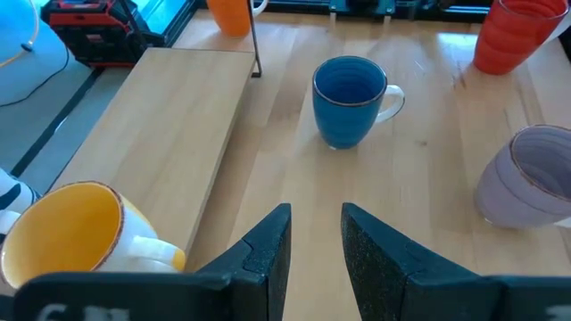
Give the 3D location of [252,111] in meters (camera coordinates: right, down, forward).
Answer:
(-0.057, -0.085, 0.468)

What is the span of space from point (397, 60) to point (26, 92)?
2.370m

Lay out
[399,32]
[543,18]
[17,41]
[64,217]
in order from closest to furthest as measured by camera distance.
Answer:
[64,217] → [543,18] → [399,32] → [17,41]

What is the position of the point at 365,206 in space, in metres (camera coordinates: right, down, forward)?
(0.097, 0.054, 0.365)

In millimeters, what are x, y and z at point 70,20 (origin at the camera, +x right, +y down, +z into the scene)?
(-1227, -806, 1612)

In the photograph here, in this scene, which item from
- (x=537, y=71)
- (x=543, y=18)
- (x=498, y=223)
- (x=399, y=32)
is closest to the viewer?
(x=498, y=223)

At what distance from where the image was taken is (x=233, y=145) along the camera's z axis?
1.416ft

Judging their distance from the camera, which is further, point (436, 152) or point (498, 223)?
point (436, 152)

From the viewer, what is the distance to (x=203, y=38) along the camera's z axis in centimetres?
58.5

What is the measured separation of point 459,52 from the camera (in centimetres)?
51.5

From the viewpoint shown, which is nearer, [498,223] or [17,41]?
[498,223]

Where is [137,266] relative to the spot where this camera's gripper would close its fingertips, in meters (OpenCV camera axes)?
(-0.130, 0.062, 0.118)

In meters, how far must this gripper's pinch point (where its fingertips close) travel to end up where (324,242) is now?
0.247

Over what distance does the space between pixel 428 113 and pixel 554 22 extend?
0.194 meters

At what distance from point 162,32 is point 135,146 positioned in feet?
0.991

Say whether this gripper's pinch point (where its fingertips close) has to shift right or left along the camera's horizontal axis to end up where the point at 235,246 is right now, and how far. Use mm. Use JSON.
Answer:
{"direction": "left", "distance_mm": 23}

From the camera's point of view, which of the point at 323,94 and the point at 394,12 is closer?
the point at 323,94

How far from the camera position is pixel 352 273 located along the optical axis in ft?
0.298

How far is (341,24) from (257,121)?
0.298m

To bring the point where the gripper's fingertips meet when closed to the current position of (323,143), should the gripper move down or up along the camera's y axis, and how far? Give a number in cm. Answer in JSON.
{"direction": "up", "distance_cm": 4.9}

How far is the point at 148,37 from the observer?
544 millimetres

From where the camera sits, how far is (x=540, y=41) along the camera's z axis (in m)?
0.414

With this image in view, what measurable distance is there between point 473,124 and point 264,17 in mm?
455

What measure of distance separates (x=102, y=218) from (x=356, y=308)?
10.29 inches

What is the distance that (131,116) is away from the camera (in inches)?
16.43

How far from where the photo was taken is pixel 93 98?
1.802 metres

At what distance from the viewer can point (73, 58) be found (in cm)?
204.2
